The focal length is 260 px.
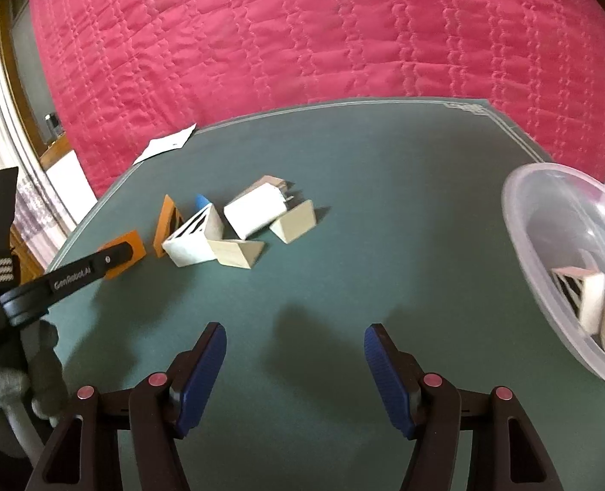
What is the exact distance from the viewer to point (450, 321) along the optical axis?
0.441 feet

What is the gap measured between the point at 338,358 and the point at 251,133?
39.2 cm

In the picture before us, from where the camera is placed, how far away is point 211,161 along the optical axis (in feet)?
1.21

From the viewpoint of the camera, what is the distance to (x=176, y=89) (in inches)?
19.21

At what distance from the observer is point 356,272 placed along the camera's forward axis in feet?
0.58

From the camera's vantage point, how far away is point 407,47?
1.199 ft

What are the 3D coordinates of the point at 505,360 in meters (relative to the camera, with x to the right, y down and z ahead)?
(0.117, 0.063, 0.107)

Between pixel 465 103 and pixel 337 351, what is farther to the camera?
pixel 465 103

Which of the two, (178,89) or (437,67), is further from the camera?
(178,89)

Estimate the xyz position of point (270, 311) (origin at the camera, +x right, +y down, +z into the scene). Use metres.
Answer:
(-0.021, 0.043, 0.167)

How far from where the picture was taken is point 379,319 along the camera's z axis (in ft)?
0.48

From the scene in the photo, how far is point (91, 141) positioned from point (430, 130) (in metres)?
0.91

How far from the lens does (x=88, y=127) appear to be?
564mm

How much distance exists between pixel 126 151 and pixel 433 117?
768 millimetres

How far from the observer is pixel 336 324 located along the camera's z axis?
0.496 ft

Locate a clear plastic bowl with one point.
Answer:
[550,242]

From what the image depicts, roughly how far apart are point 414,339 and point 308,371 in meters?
0.06

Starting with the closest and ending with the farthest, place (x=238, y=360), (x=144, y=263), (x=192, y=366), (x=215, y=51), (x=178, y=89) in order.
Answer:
(x=192, y=366), (x=238, y=360), (x=144, y=263), (x=215, y=51), (x=178, y=89)
